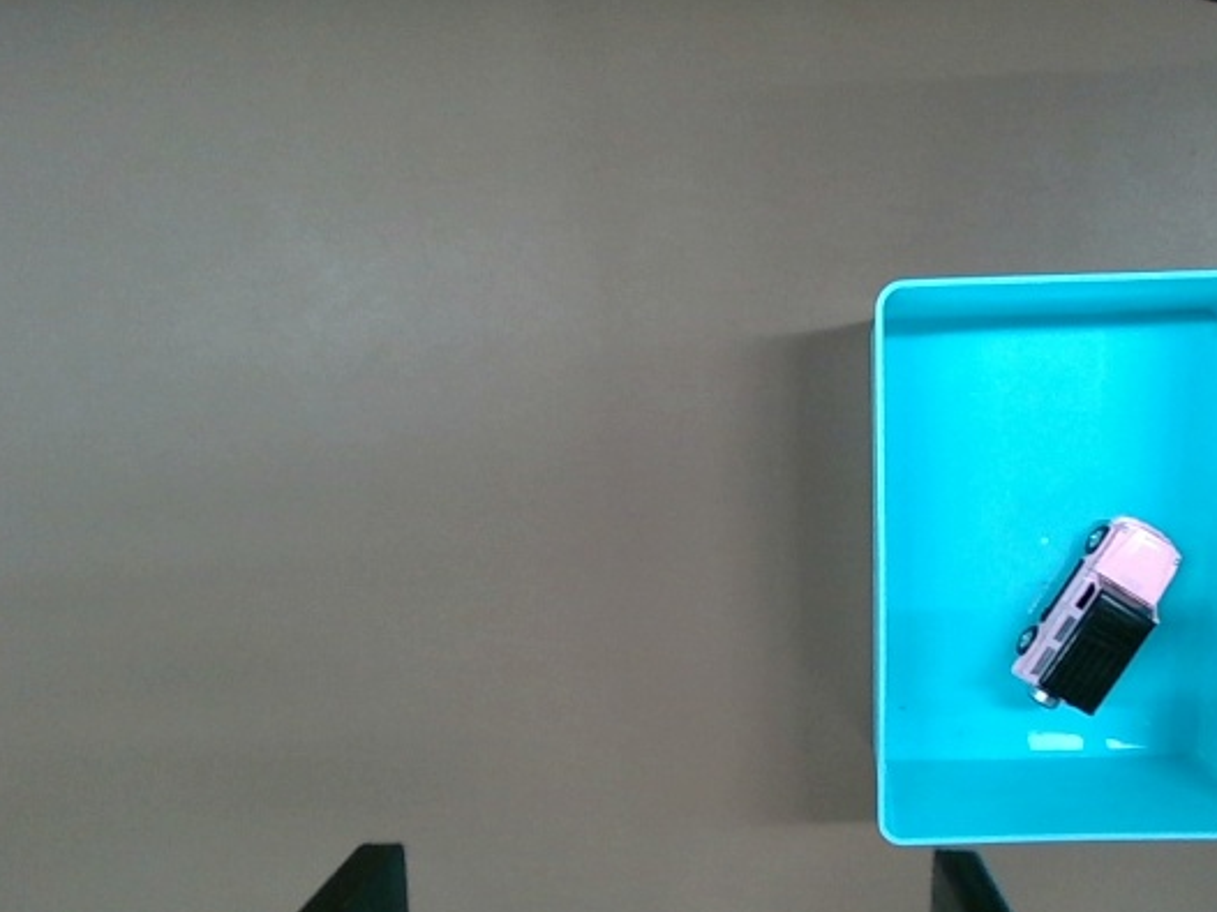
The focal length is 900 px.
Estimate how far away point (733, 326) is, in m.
0.548
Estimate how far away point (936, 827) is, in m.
0.510
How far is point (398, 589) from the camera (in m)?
0.582
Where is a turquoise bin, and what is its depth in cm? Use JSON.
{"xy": [1047, 402], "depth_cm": 54.9}
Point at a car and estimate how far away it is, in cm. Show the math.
Position in the image: (1098, 619)
Edges: (1060, 591), (1139, 644)
Apparent size = √((1139 - 1060)² + (644 - 591)²) = 95 px
Actual size ≈ 5.2 cm
Depth = focal length · actual size / apparent size = 900 · 5.2 / 95 = 49.3 cm
